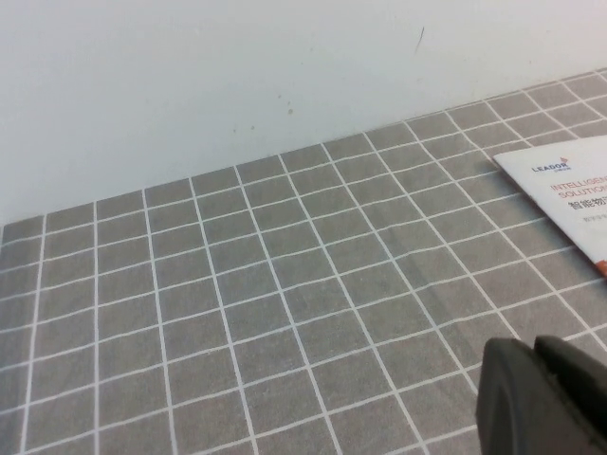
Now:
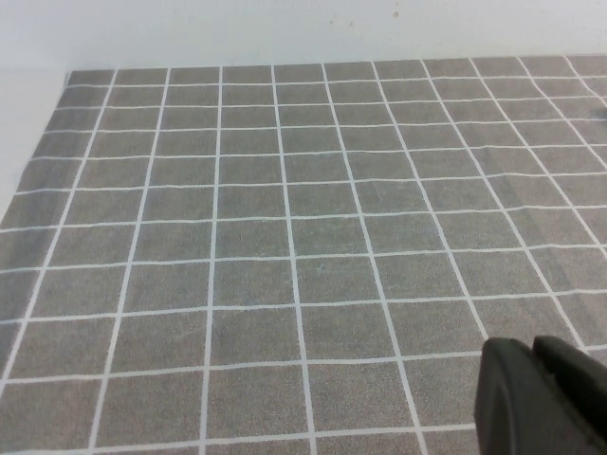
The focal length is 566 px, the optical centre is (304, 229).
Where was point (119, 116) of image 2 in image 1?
[57, 267]
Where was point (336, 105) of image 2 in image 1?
[254, 209]
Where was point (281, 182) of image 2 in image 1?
[218, 306]
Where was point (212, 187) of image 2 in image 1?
[157, 327]
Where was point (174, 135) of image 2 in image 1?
[111, 277]
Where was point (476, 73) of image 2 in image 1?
[372, 147]
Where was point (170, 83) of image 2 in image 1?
[98, 219]
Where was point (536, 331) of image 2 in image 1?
[454, 412]
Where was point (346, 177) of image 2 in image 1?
[275, 288]
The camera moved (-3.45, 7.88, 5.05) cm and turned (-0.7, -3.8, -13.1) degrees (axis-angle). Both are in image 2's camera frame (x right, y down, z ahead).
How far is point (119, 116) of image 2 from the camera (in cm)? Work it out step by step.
Same point in image 1: (57, 267)
Lens distortion: small
With the camera's turn undone = (57, 267) rotated by (0.7, 3.8, 13.1) degrees = (99, 208)
Disparity in y = 208 − 116 = 92 px
Pixels from centre = 208 − 229 = -21 px
Depth = (focal length × move down − pixels from centre × move ahead) / disparity = (566 × 7.88 − (-21) × 5.05) / 92 = (4460.08 − (-106.05)) / 92 = 4566.13 / 92 = 49.6 cm
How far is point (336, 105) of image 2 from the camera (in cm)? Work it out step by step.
Same point in image 1: (254, 209)
Lens distortion: small
With the camera's turn undone = (254, 209) rotated by (0.7, 3.8, 13.1) degrees = (298, 196)
Disparity in y = 196 − 105 = 91 px
Pixels from centre = 196 − 229 = -33 px
Depth = (focal length × move down − pixels from centre × move ahead) / disparity = (566 × 7.88 − (-33) × 5.05) / 91 = (4460.08 − (-166.65)) / 91 = 4626.73 / 91 = 50.8 cm
